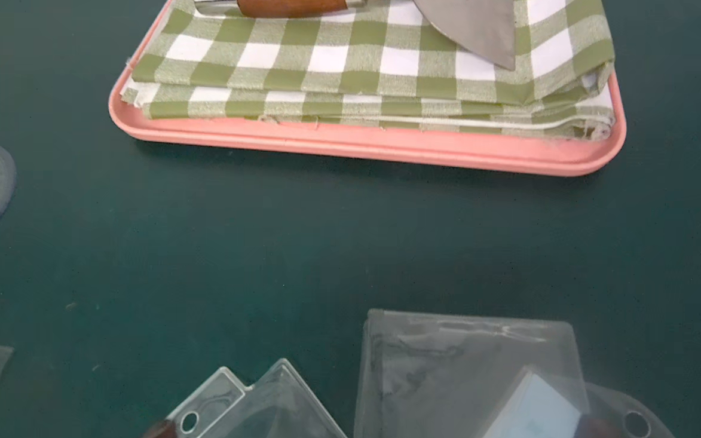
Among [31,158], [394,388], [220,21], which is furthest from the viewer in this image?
[220,21]

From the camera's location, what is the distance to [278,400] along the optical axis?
181 millimetres

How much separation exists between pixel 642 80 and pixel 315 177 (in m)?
0.223

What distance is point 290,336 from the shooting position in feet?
0.641

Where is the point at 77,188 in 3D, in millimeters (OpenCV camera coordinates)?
(-164, -17, 253)

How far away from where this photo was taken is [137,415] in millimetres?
185

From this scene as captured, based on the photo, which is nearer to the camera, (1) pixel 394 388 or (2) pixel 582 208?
(1) pixel 394 388

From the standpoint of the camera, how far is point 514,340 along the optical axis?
184 millimetres

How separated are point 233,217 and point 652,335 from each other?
0.218m

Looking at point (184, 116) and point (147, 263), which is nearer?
point (147, 263)

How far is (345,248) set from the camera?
0.706 feet

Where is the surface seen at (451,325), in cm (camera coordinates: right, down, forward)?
(4.9, 4.7, 19.0)

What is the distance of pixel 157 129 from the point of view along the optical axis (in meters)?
0.257

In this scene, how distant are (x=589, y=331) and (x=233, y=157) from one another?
0.215 meters

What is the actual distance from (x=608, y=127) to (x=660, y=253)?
0.069 metres

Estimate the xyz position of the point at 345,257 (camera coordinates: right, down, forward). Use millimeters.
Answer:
(-2, 19, 213)

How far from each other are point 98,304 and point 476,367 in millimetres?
190

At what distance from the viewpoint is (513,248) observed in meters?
0.206

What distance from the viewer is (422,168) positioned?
0.237 m

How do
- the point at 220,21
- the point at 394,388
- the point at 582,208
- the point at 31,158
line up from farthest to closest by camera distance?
1. the point at 220,21
2. the point at 31,158
3. the point at 582,208
4. the point at 394,388

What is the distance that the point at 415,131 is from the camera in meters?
0.240

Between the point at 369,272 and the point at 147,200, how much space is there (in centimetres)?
13.9

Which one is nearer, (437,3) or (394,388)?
(394,388)
